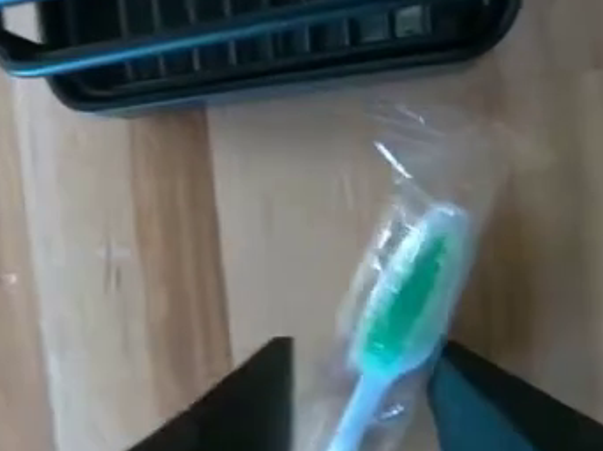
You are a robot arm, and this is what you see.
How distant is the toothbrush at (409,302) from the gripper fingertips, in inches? 0.7 inches.
